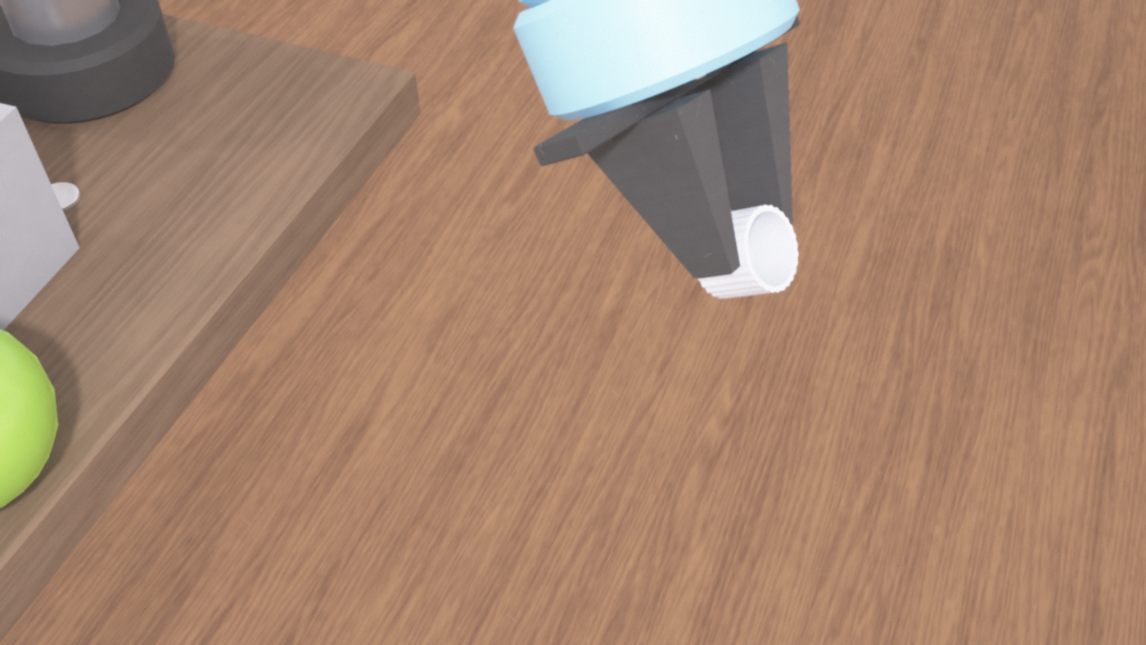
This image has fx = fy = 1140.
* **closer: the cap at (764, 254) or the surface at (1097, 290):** cap at (764, 254)
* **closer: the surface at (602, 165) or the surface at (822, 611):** surface at (602, 165)
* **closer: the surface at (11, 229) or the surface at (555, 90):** surface at (555, 90)
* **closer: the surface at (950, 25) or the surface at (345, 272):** surface at (345, 272)
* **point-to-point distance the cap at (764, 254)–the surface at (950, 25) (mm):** 1863
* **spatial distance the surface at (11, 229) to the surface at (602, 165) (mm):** 257
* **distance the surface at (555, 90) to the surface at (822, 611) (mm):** 1052
